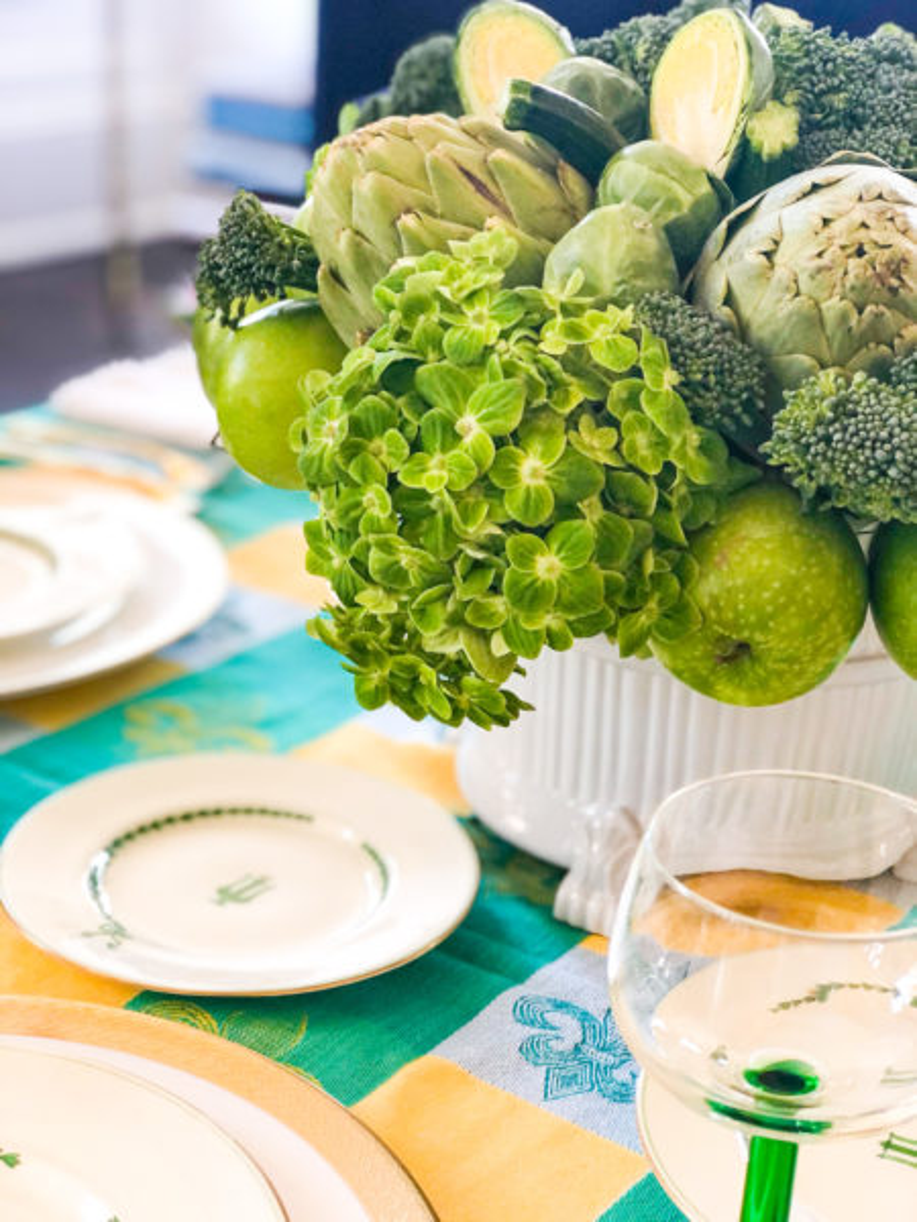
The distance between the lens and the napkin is 153.4 cm.
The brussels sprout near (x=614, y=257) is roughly 4.4 cm across.
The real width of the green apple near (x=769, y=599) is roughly 7.1 cm.
